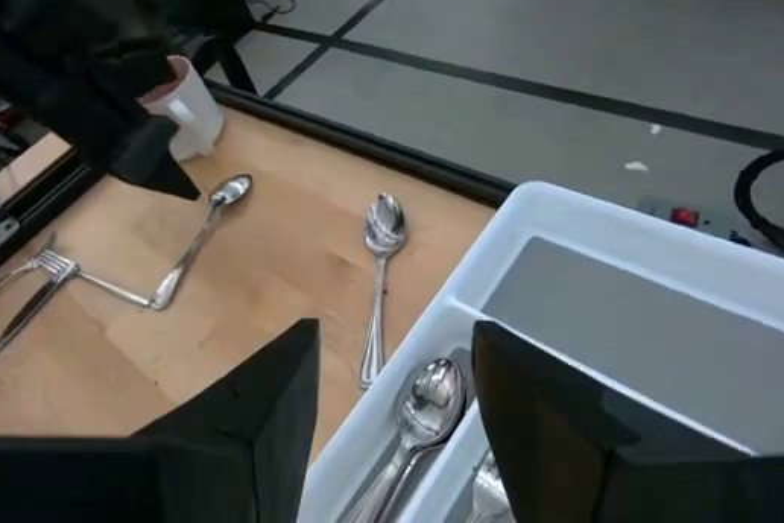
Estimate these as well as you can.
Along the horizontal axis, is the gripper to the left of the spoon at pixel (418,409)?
Yep.
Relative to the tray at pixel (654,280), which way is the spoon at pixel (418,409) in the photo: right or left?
Left.
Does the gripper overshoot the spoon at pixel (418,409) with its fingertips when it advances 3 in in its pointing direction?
Nope.
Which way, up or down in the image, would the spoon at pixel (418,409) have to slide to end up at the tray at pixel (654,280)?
Up.
